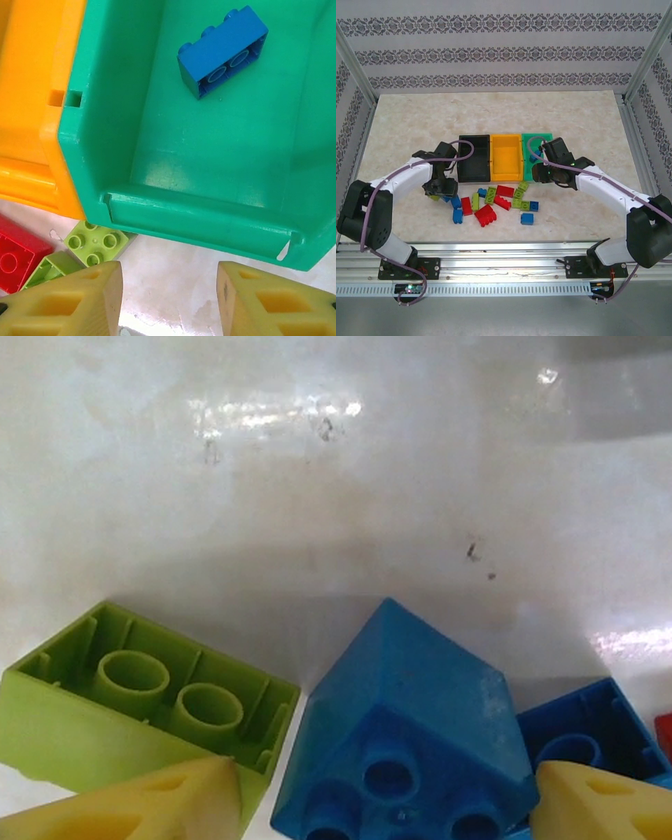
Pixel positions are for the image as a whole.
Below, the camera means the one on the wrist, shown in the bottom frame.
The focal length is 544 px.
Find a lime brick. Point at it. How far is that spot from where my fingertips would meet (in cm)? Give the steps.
Where the fingertips would meet: pixel (387, 785), depth: about 9.4 cm
Lime brick: pixel (131, 693), depth: about 9.5 cm
Forward = object depth - fingertip depth = 9.5 - 9.4 = 0.1 cm
Right of the fingertips: about -4.5 cm
Down from the fingertips: about -1.5 cm
Distance = sqrt(forward^2 + right^2 + down^2) = sqrt(0.1^2 + (-4.5)^2 + (-1.5)^2) = 4.7 cm
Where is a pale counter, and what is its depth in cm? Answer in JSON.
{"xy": [366, 460], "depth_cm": 10.3}
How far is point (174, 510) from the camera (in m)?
0.109
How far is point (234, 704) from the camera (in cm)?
10.4
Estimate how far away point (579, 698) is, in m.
0.116
